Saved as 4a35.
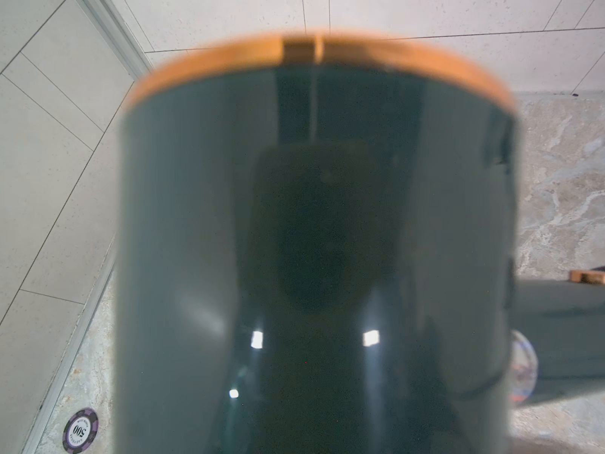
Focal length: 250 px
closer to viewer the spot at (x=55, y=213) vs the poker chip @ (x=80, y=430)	The poker chip @ (x=80, y=430).
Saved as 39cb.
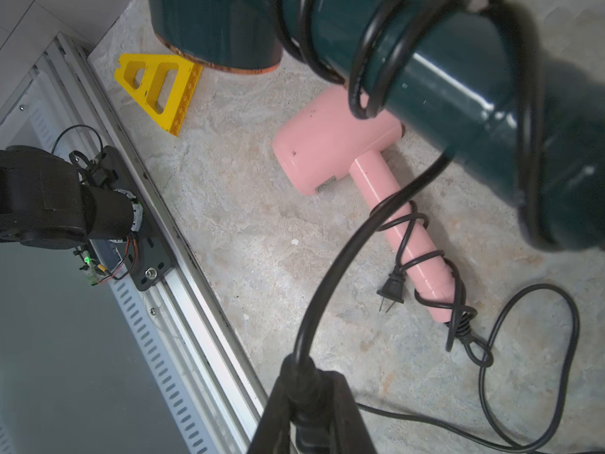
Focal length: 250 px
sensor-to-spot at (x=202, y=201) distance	353 millimetres.
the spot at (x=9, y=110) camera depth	473 millimetres.
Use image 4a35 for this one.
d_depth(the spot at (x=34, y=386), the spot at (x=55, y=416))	48 millimetres.
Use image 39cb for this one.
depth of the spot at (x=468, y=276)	254 millimetres.
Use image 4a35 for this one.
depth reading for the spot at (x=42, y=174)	335 millimetres.
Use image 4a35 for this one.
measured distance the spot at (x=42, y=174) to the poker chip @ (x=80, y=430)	292 millimetres.
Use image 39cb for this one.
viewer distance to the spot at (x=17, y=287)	450 millimetres.
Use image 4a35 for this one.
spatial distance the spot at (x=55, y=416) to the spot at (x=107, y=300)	127 millimetres.
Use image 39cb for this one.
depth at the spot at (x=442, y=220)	264 millimetres.
